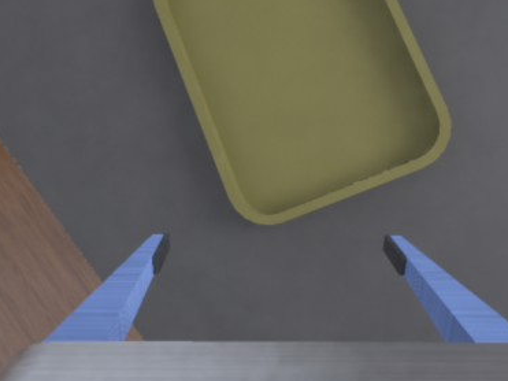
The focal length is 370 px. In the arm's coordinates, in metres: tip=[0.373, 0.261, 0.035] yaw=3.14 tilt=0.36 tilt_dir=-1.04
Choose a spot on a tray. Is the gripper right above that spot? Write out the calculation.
Tray: pixel (299, 58)
Spot straight below the gripper: (295, 217)
Offset right in the image: about 0.003 m
Offset up in the image: about 0.112 m
Image right, in the arm's axes = (cos(yaw), sin(yaw)) = (cos(3.14), sin(3.14)) = (-1.000, 0.002)
Image up, in the arm's axes = (-sin(yaw), cos(yaw)) = (-0.002, -1.000)
Move = offset right * image right + offset up * image up = 0.003 * (-1.000, 0.002) + 0.112 * (-0.002, -1.000) = (-0.003, -0.112) m
Target = tip + move = (0.373, 0.261) + (-0.003, -0.112) = (0.370, 0.149) m
Distance to move = sqrt((-0.003)^2 + (-0.112)^2) = 0.112 m
Lined up (within 0.02 m)? 0.112 >= 0.02, so no
